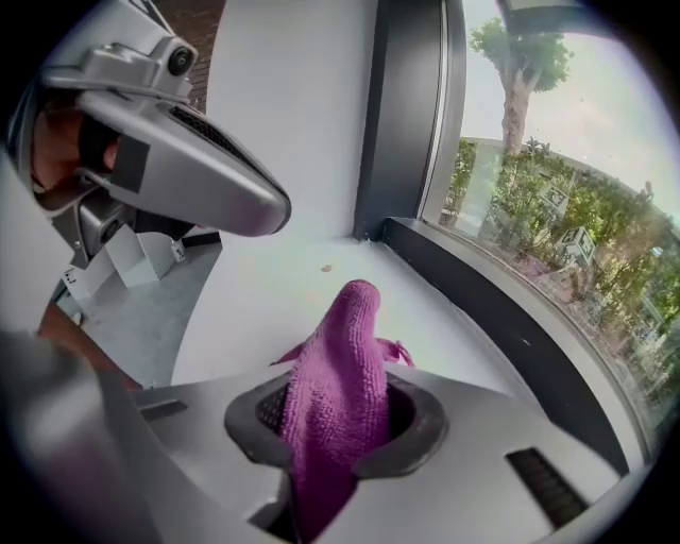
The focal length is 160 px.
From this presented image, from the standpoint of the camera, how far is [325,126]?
19.9 centimetres

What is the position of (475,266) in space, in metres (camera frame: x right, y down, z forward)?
(0.155, -0.011, 0.152)

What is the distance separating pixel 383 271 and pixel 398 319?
8.6cm

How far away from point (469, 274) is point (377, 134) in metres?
0.229

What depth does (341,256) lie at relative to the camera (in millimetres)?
255

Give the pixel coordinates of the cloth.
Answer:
[343, 361]

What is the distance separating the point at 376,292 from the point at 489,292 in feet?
0.433

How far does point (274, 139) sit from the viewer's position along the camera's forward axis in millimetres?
191

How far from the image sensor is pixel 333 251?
0.269 m

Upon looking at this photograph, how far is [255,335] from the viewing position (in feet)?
0.424

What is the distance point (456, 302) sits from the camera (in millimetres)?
170

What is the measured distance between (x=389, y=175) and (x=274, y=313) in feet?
0.863

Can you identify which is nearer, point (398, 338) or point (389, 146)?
point (398, 338)

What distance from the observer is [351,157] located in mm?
238

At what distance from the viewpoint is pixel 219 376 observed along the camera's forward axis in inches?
3.68

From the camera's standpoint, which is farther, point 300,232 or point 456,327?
point 300,232

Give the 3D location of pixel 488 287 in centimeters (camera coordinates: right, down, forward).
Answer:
(15.3, 1.2, 13.1)

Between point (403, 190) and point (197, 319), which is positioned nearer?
point (197, 319)
